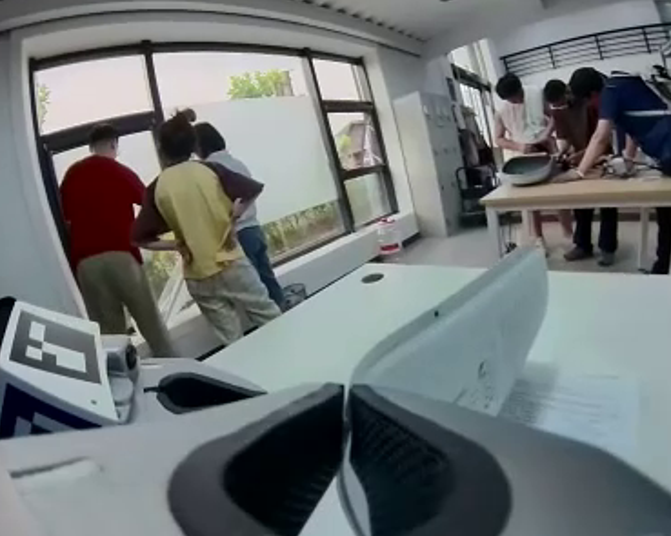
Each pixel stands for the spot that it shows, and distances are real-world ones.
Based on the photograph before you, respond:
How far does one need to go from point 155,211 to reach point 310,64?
2527mm

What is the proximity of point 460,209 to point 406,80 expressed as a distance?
197.9cm

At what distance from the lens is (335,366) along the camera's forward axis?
15.59 inches

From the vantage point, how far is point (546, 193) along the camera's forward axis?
43.02 inches

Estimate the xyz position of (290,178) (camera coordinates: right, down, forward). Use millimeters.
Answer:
(-467, -900, 2677)

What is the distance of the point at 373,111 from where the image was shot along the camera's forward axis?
10.715 feet

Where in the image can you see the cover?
(466, 331)

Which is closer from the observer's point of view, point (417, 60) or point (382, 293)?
point (382, 293)

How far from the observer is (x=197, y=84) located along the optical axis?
77.86 inches

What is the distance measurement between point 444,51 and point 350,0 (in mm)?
1916

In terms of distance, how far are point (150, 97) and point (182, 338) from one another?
1886 mm

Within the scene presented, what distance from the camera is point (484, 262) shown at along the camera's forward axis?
7.868ft

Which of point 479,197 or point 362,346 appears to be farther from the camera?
point 479,197

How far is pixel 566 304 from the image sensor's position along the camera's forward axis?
1.137 ft

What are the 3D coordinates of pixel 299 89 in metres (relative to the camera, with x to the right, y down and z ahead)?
(-0.411, -1.919, 2.616)

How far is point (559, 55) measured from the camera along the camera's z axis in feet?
12.313

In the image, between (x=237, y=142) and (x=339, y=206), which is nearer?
(x=237, y=142)

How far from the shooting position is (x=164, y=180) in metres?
1.071
